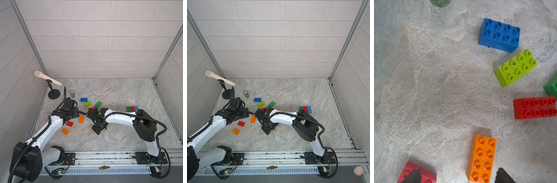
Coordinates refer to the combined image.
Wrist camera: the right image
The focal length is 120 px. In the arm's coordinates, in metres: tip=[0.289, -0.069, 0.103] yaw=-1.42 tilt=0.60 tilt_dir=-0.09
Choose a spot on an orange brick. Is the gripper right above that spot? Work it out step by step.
Orange brick: at (482, 159)
Where the gripper would land: (449, 146)
Error right in the image: about 0.045 m
Error up in the image: about -0.015 m
Image right, in the arm's axes = (cos(yaw), sin(yaw)) = (cos(-1.42), sin(-1.42)) = (0.150, -0.989)
Image up, in the arm's axes = (-sin(yaw), cos(yaw)) = (0.989, 0.150)
Move = error right * image right + error up * image up = 0.045 * (0.150, -0.989) + (-0.015) * (0.989, 0.150) = (-0.008, -0.047) m
Goal = tip + move = (0.289, -0.069) + (-0.008, -0.047) = (0.281, -0.116) m
Distance to move = sqrt((-0.008)^2 + (-0.047)^2) = 0.048 m
Lined up (within 0.02 m)? 0.048 >= 0.02, so no
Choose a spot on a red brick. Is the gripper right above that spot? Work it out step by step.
Red brick: at (428, 179)
Where the gripper would land: (449, 146)
Error right in the image: about -0.029 m
Error up in the image: about -0.036 m
Image right, in the arm's axes = (cos(yaw), sin(yaw)) = (cos(-1.42), sin(-1.42)) = (0.150, -0.989)
Image up, in the arm's axes = (-sin(yaw), cos(yaw)) = (0.989, 0.150)
Move = error right * image right + error up * image up = -0.029 * (0.150, -0.989) + (-0.036) * (0.989, 0.150) = (-0.040, 0.023) m
Goal = tip + move = (0.289, -0.069) + (-0.040, 0.023) = (0.249, -0.046) m
Distance to move = sqrt((-0.040)^2 + 0.023^2) = 0.046 m
Lined up (within 0.02 m)? 0.046 >= 0.02, so no
